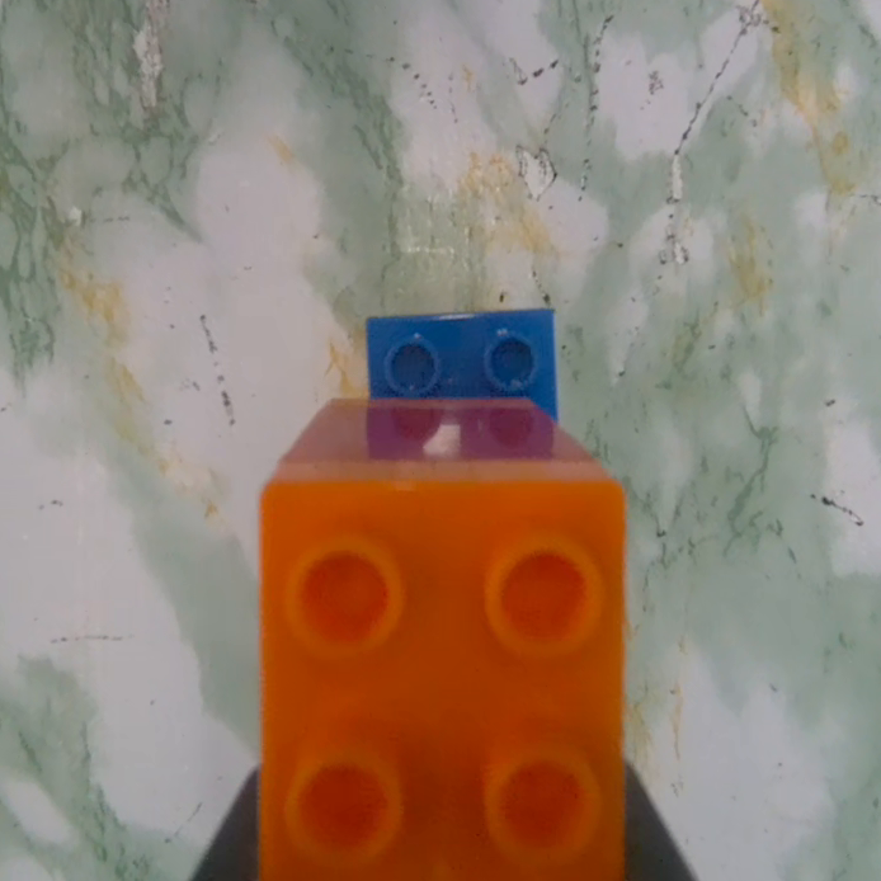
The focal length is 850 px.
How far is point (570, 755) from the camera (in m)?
0.070
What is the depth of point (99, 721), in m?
0.218
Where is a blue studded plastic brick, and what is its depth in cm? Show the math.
Position in the image: (429, 354)
Edges: (369, 368), (557, 363)
Span in the image = sqrt((557 - 369)**2 + (368 - 363)**2) = 188 px
Actual span ~ 3.1 cm
Depth = focal length * actual span / span in the image = 850 * 3.1 / 188 = 14.0 cm
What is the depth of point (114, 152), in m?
0.216
